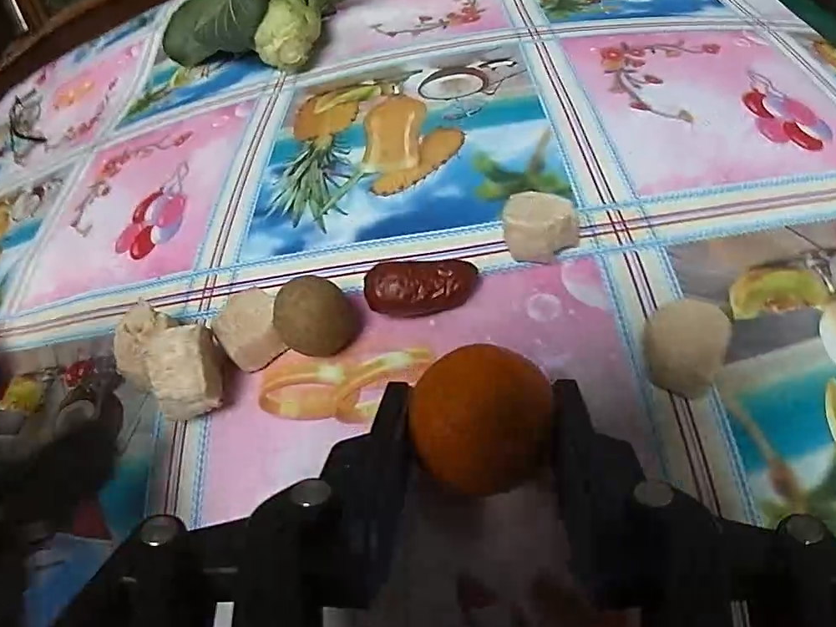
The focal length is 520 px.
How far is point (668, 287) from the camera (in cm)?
13.9
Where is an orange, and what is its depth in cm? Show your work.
Pixel: (481, 410)
Opposite edges: (408, 411), (551, 429)
Apparent size = sqrt((551 - 408)^2 + (429 - 411)^2) = 144 px
Real size: about 2.9 cm
Distance from the camera = focal length * real size / apparent size = 520 * 2.9 / 144 = 10.5 cm
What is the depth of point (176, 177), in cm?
20.8
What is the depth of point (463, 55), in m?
0.237
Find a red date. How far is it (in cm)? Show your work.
Pixel: (402, 289)
Opposite edges: (364, 290), (473, 288)
Apparent size = sqrt((473 - 364)^2 + (290 - 288)^2) = 109 px
Real size: about 3.0 cm
Distance from the camera = focal length * real size / apparent size = 520 * 3.0 / 109 = 14.3 cm
